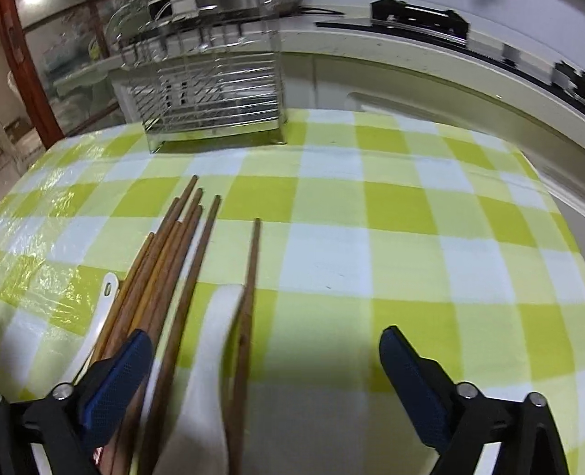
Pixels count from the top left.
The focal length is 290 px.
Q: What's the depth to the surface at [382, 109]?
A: 42.3 centimeters
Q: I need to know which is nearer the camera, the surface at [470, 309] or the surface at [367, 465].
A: the surface at [367, 465]
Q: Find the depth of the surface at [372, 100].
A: 42.1 centimeters
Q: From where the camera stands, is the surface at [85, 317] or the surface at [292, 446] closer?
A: the surface at [292, 446]
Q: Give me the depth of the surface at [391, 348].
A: 10.3 centimeters
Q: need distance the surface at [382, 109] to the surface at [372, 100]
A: 2.2 centimeters
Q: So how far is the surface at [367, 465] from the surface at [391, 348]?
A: 6.3 centimeters
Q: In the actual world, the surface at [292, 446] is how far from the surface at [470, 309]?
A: 13.4 centimeters
